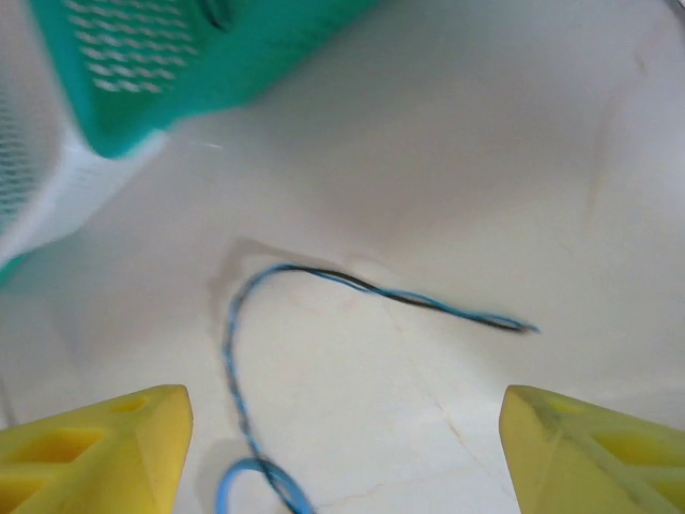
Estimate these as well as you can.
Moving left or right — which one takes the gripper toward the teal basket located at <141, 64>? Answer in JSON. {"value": "left"}
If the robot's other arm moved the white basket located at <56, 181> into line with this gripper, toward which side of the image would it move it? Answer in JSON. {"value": "right"}
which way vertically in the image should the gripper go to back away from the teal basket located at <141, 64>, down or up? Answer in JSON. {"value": "down"}
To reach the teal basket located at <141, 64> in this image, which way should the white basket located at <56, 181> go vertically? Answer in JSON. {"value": "up"}
